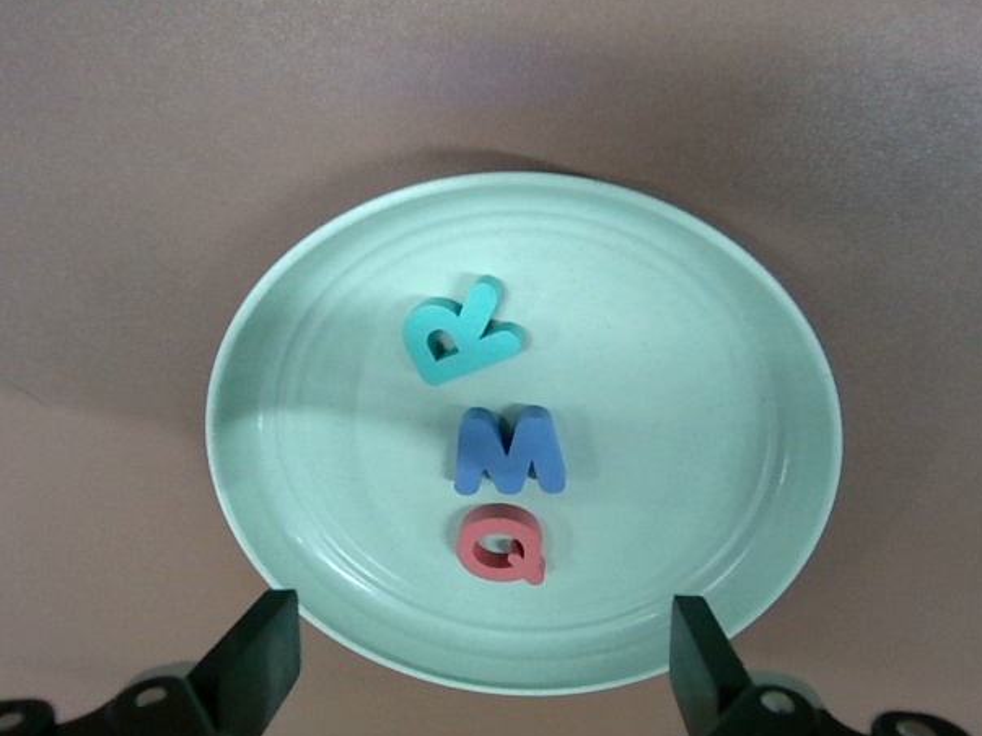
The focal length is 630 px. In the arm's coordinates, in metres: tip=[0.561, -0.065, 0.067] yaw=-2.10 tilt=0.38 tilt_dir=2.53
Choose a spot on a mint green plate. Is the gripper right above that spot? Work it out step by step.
Mint green plate: pixel (678, 372)
Where the gripper would land: (500, 487)
Offset right in the image ~ 0.059 m
Offset up in the image ~ 0.040 m
Image right, in the arm's axes = (cos(yaw), sin(yaw)) = (cos(-2.10), sin(-2.10)) = (-0.505, -0.863)
Image up, in the arm's axes = (-sin(yaw), cos(yaw)) = (0.863, -0.505)
Move = offset right * image right + offset up * image up = 0.059 * (-0.505, -0.863) + 0.040 * (0.863, -0.505) = (0.005, -0.071) m
Goal = tip + move = (0.561, -0.065) + (0.005, -0.071) = (0.566, -0.136) m
Distance to move = sqrt(0.005**2 + (-0.071)**2) = 0.071 m
Lined up (within 0.02 m)? 0.071 >= 0.02, so no
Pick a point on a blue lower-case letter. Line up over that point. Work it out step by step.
Blue lower-case letter: pixel (533, 453)
Where the gripper would land: (500, 487)
Offset right in the image ~ 0.012 m
Offset up in the image ~ 0.014 m
Image right, in the arm's axes = (cos(yaw), sin(yaw)) = (cos(-2.10), sin(-2.10)) = (-0.505, -0.863)
Image up, in the arm's axes = (-sin(yaw), cos(yaw)) = (0.863, -0.505)
Move = offset right * image right + offset up * image up = 0.012 * (-0.505, -0.863) + 0.014 * (0.863, -0.505) = (0.006, -0.017) m
Goal = tip + move = (0.561, -0.065) + (0.006, -0.017) = (0.567, -0.082) m
Distance to move = sqrt(0.006**2 + (-0.017)**2) = 0.018 m
Lined up to begin with (within 0.02 m)? 0.018 < 0.02, so yes
